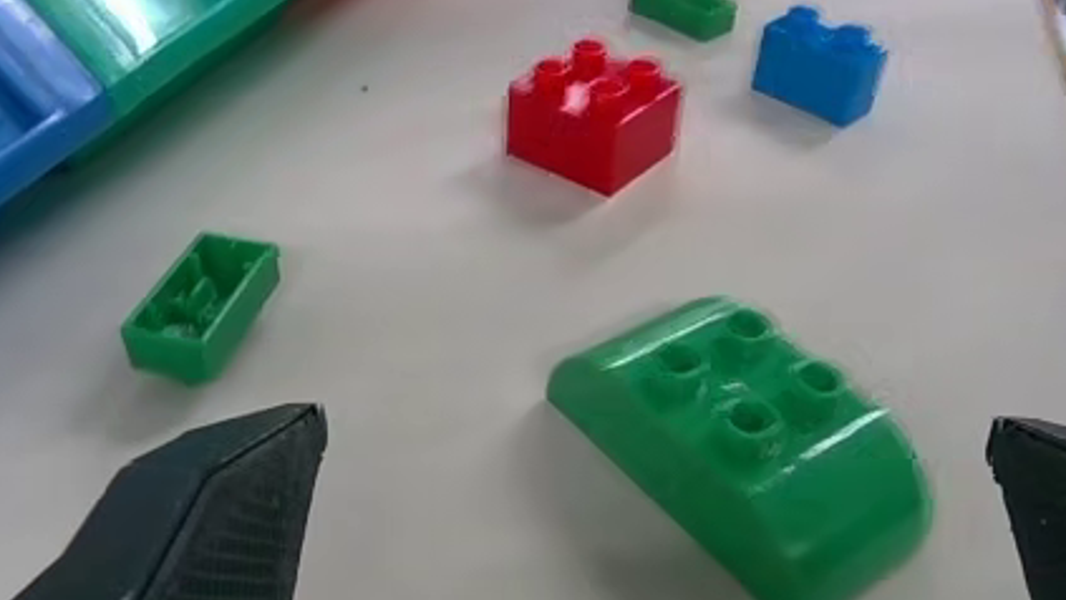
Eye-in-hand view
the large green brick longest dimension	5.8 cm.
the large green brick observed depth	14.9 cm.
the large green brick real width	3.6 cm.
